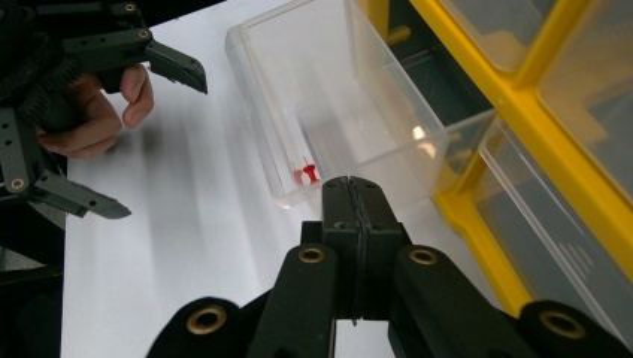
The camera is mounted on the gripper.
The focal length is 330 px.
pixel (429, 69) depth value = 25.0 centimetres
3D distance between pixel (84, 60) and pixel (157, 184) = 11.0 centimetres
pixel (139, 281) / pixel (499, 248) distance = 24.5 centimetres
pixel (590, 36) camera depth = 9.0 centimetres
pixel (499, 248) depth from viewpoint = 18.5 centimetres
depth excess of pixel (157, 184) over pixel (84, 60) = 7.7 centimetres
